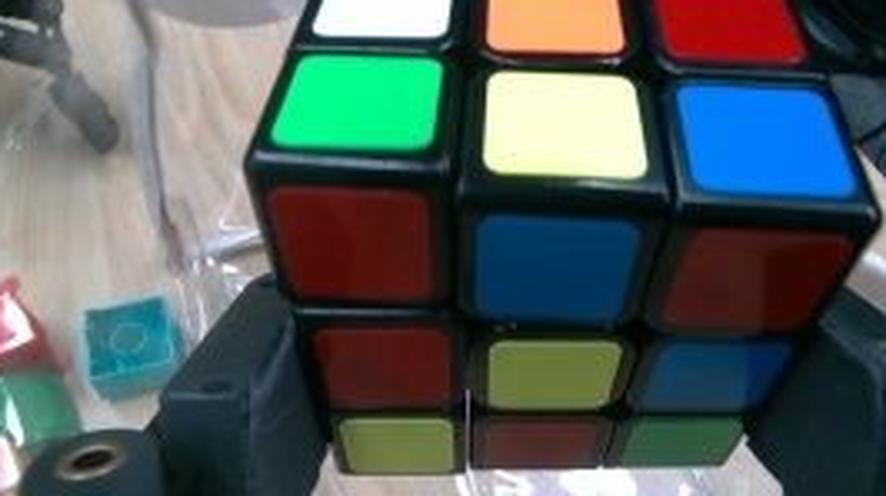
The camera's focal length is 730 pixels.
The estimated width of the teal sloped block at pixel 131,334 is 1.4 in.
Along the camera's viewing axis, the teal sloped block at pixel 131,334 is 11.3 in out.
